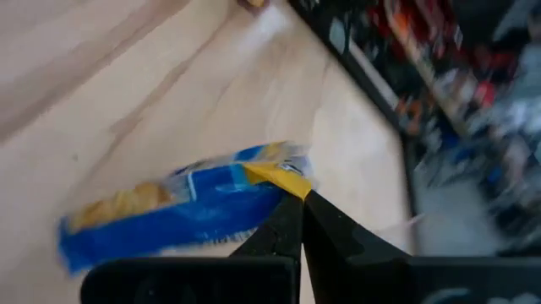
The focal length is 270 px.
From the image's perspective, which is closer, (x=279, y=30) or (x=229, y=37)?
(x=229, y=37)

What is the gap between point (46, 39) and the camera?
195mm

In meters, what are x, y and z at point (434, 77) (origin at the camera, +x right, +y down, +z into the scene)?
(1.763, -0.824, 2.938)

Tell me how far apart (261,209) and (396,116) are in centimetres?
66.0

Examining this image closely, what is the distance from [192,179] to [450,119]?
3.76m

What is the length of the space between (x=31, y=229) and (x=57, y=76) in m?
0.11

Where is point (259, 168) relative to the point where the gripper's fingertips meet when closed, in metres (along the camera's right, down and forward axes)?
(-0.016, -0.012, 0.004)

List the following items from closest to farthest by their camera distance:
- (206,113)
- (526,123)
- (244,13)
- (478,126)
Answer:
1. (206,113)
2. (244,13)
3. (526,123)
4. (478,126)

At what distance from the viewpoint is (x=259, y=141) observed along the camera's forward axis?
0.32 m

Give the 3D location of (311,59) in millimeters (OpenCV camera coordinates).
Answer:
(73, -174, 507)

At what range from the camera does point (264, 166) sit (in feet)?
0.38

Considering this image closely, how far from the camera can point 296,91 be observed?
0.42m

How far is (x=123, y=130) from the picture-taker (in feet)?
0.68

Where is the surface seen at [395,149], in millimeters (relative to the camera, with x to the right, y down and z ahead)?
(290, -10, 642)

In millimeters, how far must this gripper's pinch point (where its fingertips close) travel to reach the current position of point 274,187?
11

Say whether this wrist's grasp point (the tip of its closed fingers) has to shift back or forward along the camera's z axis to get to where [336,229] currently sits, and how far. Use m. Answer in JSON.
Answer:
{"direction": "back", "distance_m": 0.039}

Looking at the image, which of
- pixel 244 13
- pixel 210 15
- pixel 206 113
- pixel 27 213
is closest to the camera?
pixel 27 213

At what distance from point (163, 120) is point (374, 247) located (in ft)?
0.71

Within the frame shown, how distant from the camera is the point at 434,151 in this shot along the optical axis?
3488 mm

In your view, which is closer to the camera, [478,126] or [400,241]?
[400,241]

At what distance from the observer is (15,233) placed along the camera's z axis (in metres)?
0.15

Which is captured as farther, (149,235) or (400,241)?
(400,241)

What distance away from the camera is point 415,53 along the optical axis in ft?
8.84

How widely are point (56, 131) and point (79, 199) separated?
4.8 centimetres

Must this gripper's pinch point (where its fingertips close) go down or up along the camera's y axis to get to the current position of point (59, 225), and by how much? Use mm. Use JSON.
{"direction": "down", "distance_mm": 24}

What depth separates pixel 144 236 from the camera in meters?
0.12
